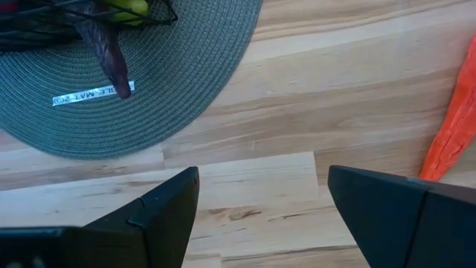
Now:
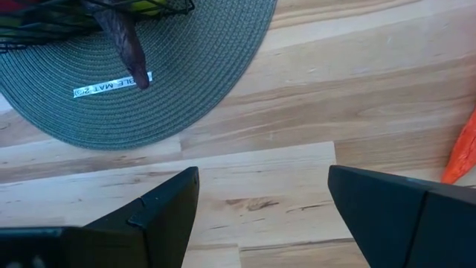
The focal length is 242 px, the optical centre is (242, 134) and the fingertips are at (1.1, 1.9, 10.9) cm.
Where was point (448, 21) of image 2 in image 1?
[418, 38]
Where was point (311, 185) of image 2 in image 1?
[292, 194]
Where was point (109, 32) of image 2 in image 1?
[90, 42]
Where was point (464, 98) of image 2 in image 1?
[435, 110]
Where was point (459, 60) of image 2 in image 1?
[428, 75]
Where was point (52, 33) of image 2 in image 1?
[30, 40]
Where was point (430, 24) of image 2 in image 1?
[402, 40]
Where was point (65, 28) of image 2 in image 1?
[45, 36]
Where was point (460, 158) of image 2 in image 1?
[431, 167]
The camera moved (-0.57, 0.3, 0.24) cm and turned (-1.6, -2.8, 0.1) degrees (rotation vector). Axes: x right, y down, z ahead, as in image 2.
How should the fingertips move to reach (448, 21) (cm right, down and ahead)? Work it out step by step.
Match in image 1: (418, 38)
Lens distortion: small
Without the rotation = (418, 38) rotated by (1.6, 2.8, -0.1) degrees = (439, 26)
Parallax in x = 439 - 448 = -9 px, too small to triangulate
Depth by eye: about 19.4 cm
Right of the camera: about 16.7 cm
Down from the camera: about -9.2 cm
From the fingertips = (right, down, depth) - fingertips = (16.7, -9.2, 19.4) - (1.1, 1.9, 10.9) = (15.6, -11.1, 8.5) cm
Between the fingers? no
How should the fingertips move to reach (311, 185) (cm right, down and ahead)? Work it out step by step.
Match in image 1: (292, 194)
Lens distortion: small
Without the rotation = (292, 194) rotated by (1.6, 2.8, -0.1) degrees = (304, 187)
Parallax in x = 304 - 311 = -7 px, too small to triangulate
Depth by eye: about 22.1 cm
Right of the camera = (x - centre x) * depth / focal length = (311 - 242) * 22.1 / 242 = 6.3 cm
Down from the camera = (y - centre y) * depth / focal length = (185 - 134) * 22.1 / 242 = 4.7 cm
From the fingertips = (right, down, depth) - fingertips = (6.3, 4.7, 22.1) - (1.1, 1.9, 10.9) = (5.2, 2.8, 11.2) cm
Between the fingers? no
